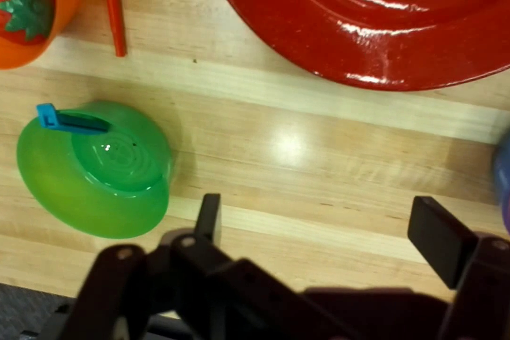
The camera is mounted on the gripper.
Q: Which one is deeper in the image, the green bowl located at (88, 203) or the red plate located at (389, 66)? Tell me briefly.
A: The green bowl lies farther out.
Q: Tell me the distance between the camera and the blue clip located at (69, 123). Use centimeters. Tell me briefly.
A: Estimated at 24.5 cm.
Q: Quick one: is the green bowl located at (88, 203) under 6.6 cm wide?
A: no
